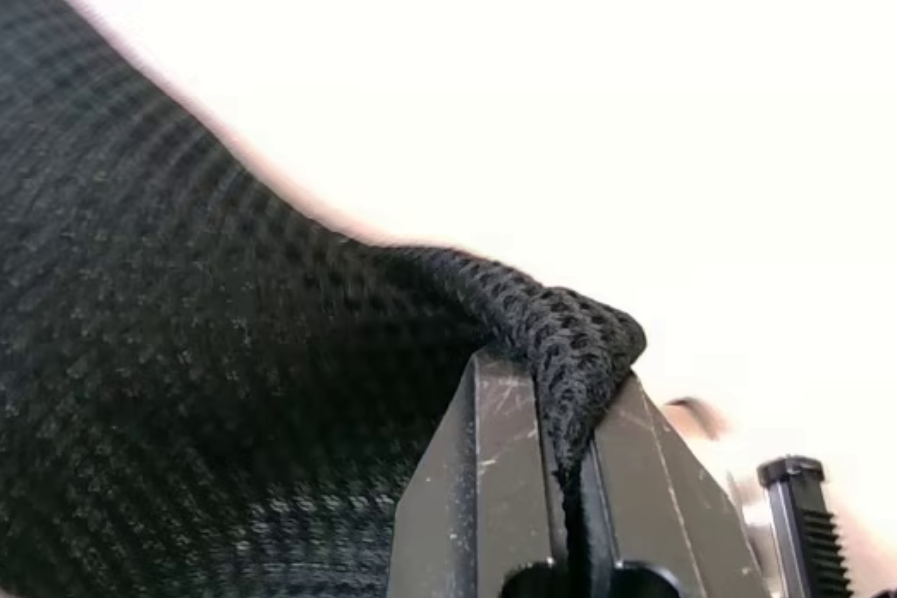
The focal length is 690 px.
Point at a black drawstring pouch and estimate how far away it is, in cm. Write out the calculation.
Pixel: (183, 473)
Endpoints: (6, 590), (256, 177)
Size in the image = √((256 − 6)² + (590 − 177)²) = 483 px
True size ≈ 6.1 cm
Depth = focal length × true size / size in the image = 690 × 6.1 / 483 = 8.7 cm
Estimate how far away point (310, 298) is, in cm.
9.1
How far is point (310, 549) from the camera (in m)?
0.09
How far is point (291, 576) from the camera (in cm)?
9.4
